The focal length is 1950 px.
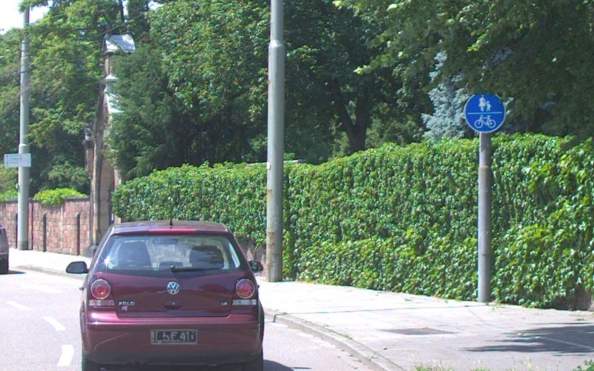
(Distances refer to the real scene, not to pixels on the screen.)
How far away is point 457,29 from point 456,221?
11.3m

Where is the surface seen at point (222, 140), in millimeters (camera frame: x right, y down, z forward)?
(-2094, -1260, 54597)

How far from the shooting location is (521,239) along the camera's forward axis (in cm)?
2817

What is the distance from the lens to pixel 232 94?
1959 inches

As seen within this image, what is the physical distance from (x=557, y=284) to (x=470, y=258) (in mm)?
3369

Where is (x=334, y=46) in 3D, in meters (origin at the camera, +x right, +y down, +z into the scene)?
(0.97, -3.62, 51.33)

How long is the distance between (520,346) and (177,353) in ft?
19.2

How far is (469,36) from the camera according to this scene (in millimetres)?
20172

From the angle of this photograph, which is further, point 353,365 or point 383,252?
point 383,252

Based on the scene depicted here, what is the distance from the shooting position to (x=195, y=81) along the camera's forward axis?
5053cm

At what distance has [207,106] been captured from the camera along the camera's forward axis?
170 ft

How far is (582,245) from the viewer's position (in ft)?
86.3

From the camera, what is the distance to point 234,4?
181 feet

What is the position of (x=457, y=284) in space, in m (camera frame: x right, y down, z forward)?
(2.52, 1.54, 30.68)

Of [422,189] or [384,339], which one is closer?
[384,339]

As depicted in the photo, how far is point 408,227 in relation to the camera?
108ft

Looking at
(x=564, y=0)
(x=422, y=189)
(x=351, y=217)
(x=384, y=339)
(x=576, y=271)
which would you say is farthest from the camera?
(x=351, y=217)

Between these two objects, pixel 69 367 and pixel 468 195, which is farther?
pixel 468 195

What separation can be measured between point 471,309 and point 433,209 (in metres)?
4.04

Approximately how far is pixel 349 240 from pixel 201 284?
19990 millimetres

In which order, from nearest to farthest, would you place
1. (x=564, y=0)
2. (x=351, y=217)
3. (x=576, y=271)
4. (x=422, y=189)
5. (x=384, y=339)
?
1. (x=564, y=0)
2. (x=384, y=339)
3. (x=576, y=271)
4. (x=422, y=189)
5. (x=351, y=217)

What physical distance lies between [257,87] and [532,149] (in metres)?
23.4

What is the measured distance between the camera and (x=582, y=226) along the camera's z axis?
2620cm
